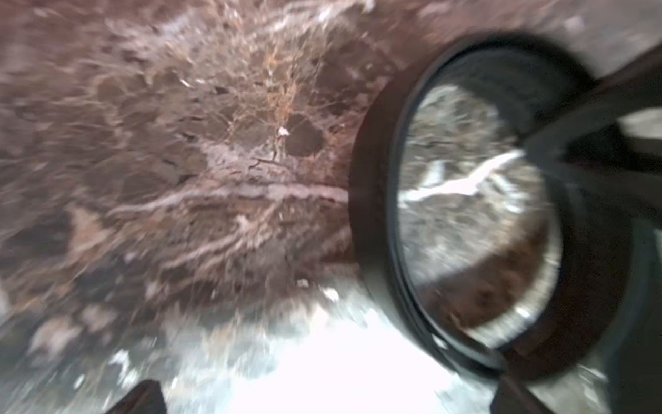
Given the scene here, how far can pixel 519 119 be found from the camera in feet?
0.520

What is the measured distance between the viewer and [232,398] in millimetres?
137

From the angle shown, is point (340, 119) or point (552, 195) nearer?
point (340, 119)

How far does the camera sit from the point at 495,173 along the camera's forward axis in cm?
16.1

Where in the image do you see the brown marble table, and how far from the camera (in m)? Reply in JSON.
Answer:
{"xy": [103, 109], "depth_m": 0.124}

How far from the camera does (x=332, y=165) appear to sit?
0.470 ft

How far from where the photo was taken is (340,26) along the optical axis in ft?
0.466

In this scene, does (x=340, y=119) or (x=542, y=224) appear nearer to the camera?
(x=340, y=119)

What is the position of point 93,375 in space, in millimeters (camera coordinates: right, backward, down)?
(-84, -126, 56)

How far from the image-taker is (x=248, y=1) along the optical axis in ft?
0.438

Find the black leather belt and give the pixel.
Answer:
(373, 197)

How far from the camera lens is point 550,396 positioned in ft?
0.559

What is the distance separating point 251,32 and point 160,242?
0.267 ft

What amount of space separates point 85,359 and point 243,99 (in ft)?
0.340

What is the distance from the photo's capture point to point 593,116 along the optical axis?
0.121m

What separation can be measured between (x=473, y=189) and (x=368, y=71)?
0.067 metres

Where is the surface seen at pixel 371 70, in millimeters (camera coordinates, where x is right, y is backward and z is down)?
(17, -146, -53)

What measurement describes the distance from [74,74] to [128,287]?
7.2 centimetres
